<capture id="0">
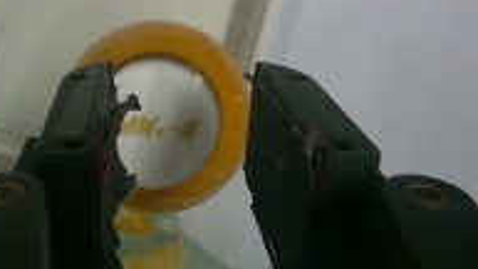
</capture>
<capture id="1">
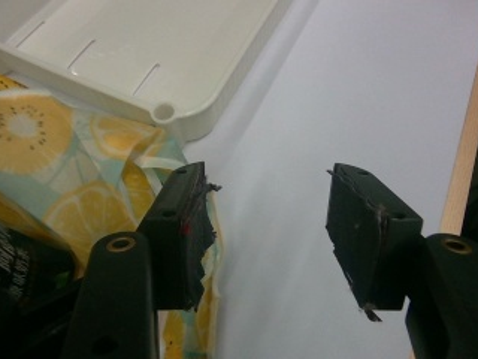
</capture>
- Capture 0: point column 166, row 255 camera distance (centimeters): 23.5
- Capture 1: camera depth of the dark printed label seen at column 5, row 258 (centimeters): 11.8
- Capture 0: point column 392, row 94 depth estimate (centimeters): 30.4
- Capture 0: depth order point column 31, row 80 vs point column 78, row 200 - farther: point column 31, row 80
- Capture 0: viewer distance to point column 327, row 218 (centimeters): 8.1
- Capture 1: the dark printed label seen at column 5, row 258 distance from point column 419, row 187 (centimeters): 23.3
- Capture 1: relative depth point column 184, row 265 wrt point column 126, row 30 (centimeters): -19.8
